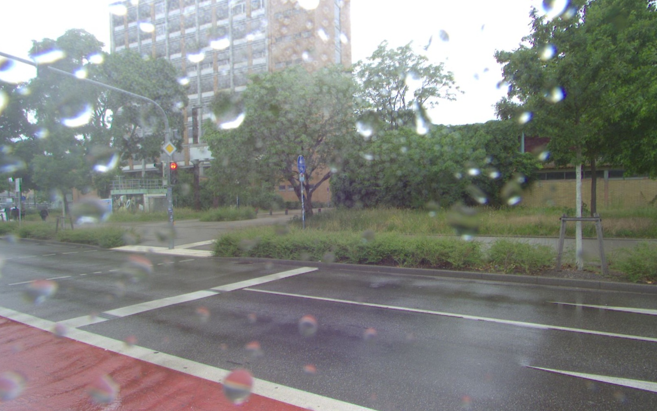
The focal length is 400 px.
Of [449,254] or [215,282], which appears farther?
[449,254]

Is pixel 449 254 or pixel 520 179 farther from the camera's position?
pixel 520 179

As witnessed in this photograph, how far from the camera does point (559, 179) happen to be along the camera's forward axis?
82.5 ft

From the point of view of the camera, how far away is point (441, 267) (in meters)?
9.24

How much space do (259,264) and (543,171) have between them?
2129 cm

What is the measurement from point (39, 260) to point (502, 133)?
24912mm

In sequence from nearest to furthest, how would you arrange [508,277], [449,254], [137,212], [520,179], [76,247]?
[508,277]
[449,254]
[76,247]
[520,179]
[137,212]

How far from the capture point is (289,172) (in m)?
20.4

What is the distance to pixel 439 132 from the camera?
23729 mm

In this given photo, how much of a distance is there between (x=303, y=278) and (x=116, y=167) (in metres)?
38.3

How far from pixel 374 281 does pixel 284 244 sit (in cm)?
373

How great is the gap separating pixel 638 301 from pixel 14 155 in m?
49.5

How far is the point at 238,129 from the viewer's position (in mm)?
17183

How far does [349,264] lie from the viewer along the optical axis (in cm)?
1006

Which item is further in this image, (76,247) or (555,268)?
(76,247)

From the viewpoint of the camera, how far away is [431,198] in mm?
22863

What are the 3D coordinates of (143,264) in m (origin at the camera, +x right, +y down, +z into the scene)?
(-5.18, 1.59, 11.06)

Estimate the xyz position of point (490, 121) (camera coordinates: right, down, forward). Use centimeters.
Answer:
(1052, -520, 2629)

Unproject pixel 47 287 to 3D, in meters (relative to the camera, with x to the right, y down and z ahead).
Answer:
(-5.52, 1.56, 7.74)

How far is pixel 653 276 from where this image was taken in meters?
7.44

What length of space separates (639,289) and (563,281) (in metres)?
1.12

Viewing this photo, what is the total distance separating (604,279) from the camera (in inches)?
300

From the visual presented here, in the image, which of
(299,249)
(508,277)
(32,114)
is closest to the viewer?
(508,277)
